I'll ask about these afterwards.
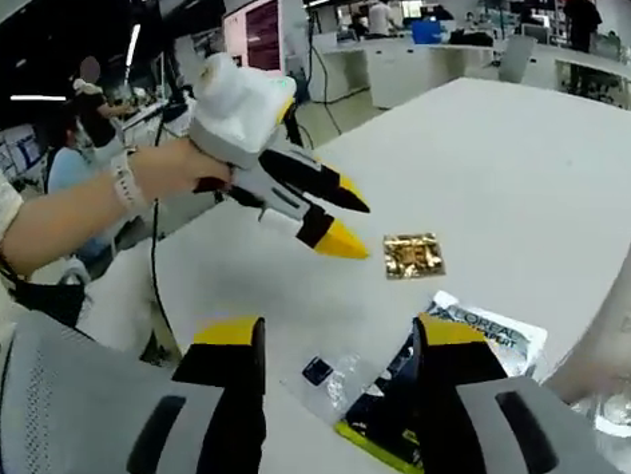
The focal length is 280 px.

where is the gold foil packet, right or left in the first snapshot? right
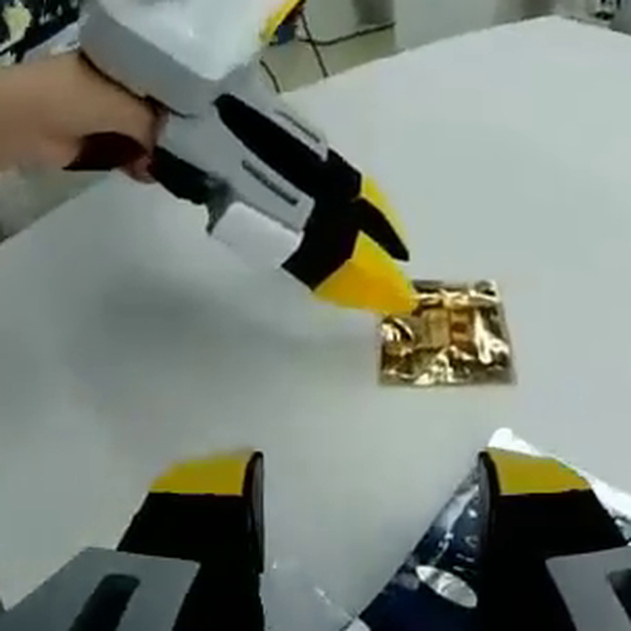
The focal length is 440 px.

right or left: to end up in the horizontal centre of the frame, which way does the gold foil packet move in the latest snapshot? left
